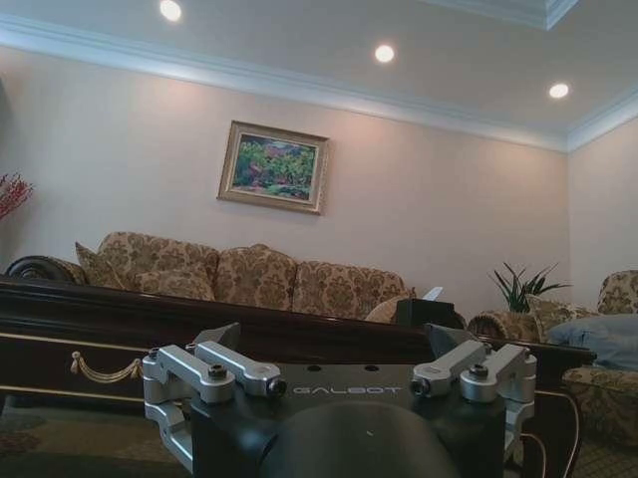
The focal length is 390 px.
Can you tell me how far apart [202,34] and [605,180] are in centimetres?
343.9

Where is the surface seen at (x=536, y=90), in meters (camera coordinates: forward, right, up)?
(3.167, 1.813, 1.250)

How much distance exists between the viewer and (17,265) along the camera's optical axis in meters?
1.810

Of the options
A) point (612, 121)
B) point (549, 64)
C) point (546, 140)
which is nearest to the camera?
point (549, 64)

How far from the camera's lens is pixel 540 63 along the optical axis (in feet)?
9.398

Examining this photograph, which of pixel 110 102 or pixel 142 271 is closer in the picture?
pixel 142 271

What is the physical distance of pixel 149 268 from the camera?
8.277 feet

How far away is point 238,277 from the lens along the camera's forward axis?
2637 millimetres

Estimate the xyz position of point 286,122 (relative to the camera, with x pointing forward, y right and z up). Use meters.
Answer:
(3.269, -0.236, 1.002)

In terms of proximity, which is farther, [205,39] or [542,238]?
[542,238]

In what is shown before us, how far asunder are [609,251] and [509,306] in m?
0.899

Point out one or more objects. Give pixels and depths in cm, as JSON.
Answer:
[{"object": "sofa", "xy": [249, 279], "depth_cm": 264.2}, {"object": "dark bench", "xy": [120, 320], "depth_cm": 74.8}, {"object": "framed painting", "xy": [275, 166], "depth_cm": 316.6}]

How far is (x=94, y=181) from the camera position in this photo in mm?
2926

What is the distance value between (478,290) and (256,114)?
7.663 ft

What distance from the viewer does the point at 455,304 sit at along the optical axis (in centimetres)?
310.4

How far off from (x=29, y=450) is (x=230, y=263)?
1.553 m

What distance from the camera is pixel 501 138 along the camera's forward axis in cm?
356.6

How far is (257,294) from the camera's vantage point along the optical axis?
8.575 feet
